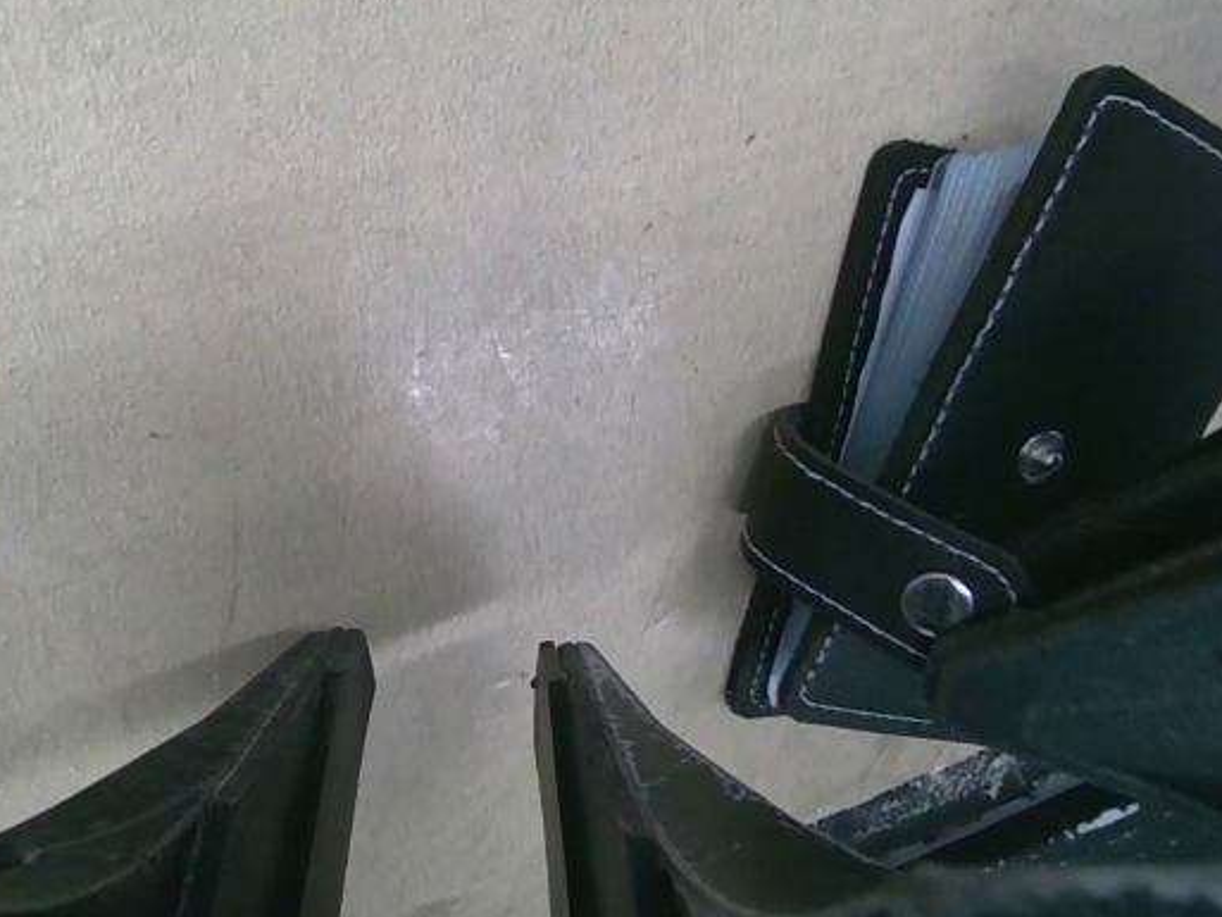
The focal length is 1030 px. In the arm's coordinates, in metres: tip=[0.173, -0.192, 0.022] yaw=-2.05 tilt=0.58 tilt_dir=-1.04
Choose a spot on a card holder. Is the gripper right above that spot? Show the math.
Card holder: at (1151, 239)
Going straight down, the gripper lands at: (421, 609)
Error right in the picture ≈ 0.106 m
Error up in the picture ≈ 0.057 m
Picture right, in the arm's axes = (cos(yaw), sin(yaw)) = (cos(-2.05), sin(-2.05)) = (-0.461, -0.887)
Picture up, in the arm's axes = (-sin(yaw), cos(yaw)) = (0.887, -0.461)
Move = error right × picture right + error up × picture up = 0.106 × (-0.461, -0.887) + 0.057 × (0.887, -0.461) = (0.002, -0.120) m
Target = tip + move = (0.173, -0.192) + (0.002, -0.120) = (0.175, -0.312) m
Length of the move = √(0.002² + (-0.120)²) = 0.120 m
Lined up (within 0.02 m)? 0.120 ≥ 0.02, so no
